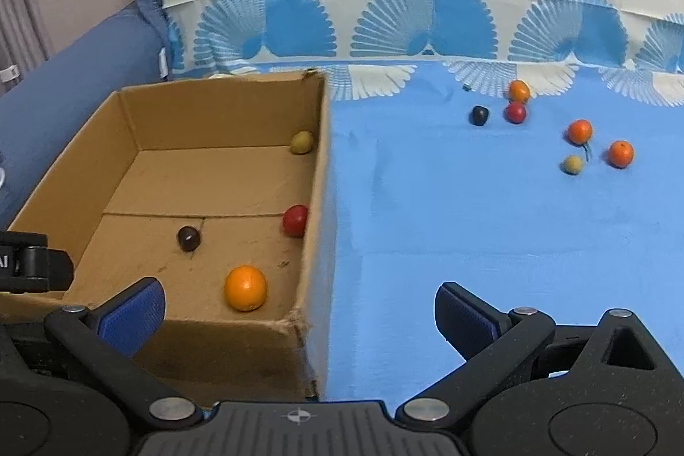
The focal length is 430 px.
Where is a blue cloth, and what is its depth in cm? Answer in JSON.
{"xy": [30, 126], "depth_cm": 45.7}
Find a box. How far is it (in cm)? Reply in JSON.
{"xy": [165, 157], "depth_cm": 56.7}
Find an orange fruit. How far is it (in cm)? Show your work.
Pixel: (245, 285)
Edges: (245, 265), (245, 311)
Span in the image = 311 - 265 = 46 px
True span ≈ 3.9 cm
Depth = focal length · true span / span in the image = 430 · 3.9 / 46 = 36.5 cm
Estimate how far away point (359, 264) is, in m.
0.431
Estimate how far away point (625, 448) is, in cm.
3.8
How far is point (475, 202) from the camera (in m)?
0.472
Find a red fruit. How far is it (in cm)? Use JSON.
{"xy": [290, 230], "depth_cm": 42.8}
